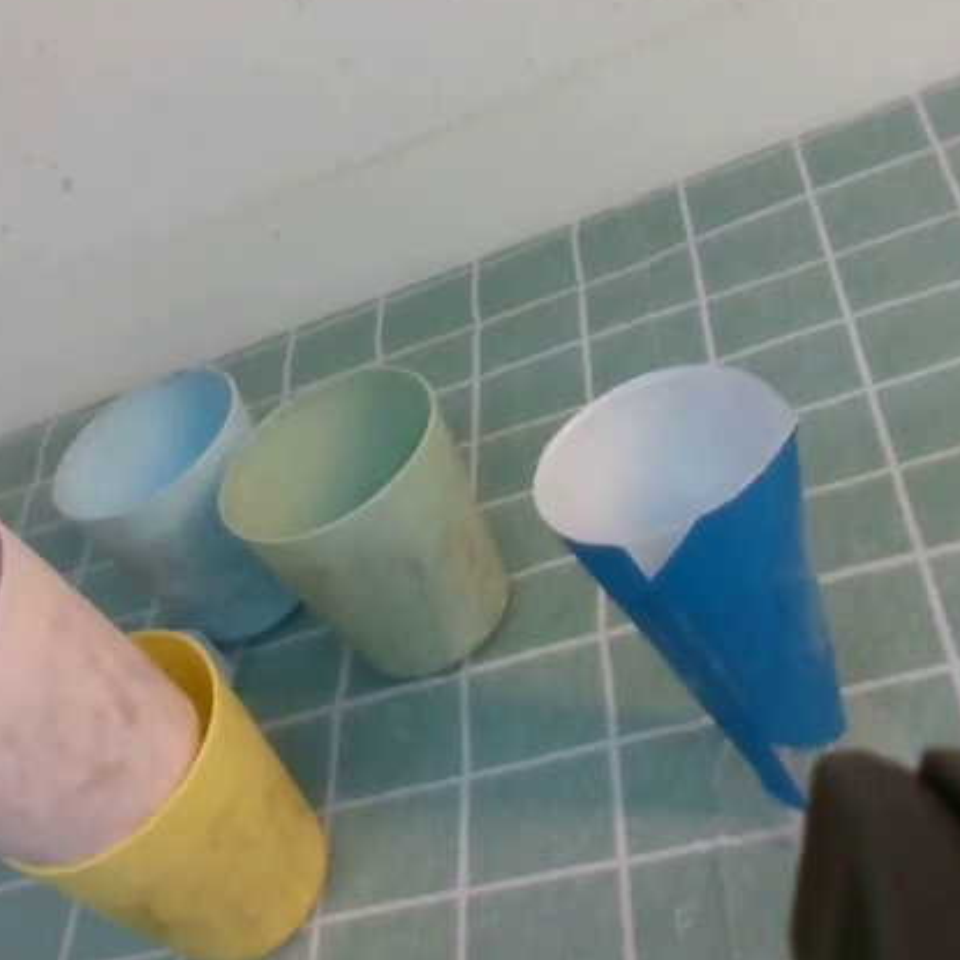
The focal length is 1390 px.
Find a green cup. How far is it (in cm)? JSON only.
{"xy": [345, 440], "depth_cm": 49.1}
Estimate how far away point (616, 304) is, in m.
0.585
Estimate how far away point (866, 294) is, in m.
0.519
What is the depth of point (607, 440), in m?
0.338
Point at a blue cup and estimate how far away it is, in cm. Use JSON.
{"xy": [669, 482], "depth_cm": 34.0}
